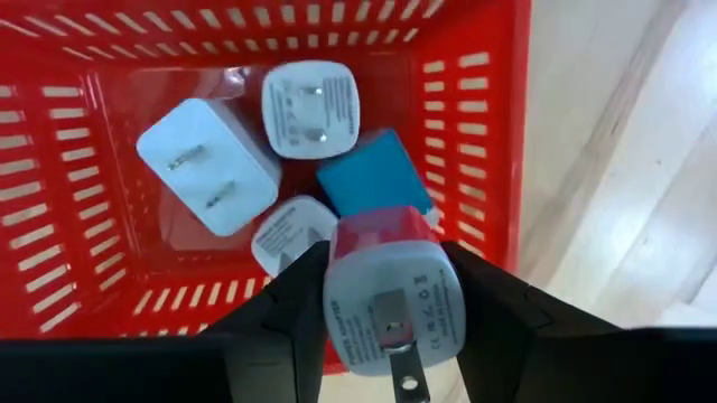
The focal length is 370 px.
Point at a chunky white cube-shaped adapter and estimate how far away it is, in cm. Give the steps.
Location: (205, 156)
Edges: (167, 115), (260, 212)
Apparent size = √((260 - 167)² + (212 - 115)²) = 134 px
Real size ≈ 3.7 cm
Depth = focal length × real size / apparent size = 370 × 3.7 / 134 = 10.2 cm
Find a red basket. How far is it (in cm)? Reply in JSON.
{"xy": [105, 63], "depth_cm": 12.7}
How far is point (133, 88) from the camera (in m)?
0.13
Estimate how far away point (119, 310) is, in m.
0.14
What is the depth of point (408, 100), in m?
0.15
